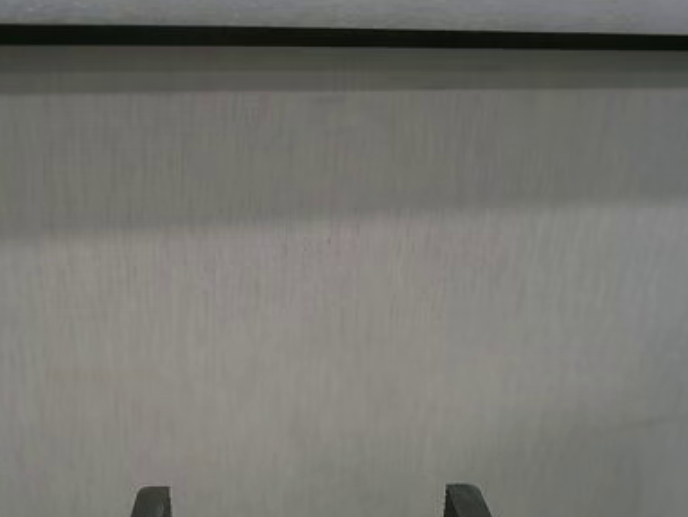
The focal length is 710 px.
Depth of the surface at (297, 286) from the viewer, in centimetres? 52.9 cm
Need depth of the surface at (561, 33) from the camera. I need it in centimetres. 51.0 cm
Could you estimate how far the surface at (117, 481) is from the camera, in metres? 0.530 m
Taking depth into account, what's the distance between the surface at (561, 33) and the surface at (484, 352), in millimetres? 255 mm
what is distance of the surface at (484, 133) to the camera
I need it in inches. 21.3 in
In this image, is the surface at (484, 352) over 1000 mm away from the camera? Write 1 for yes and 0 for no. 0
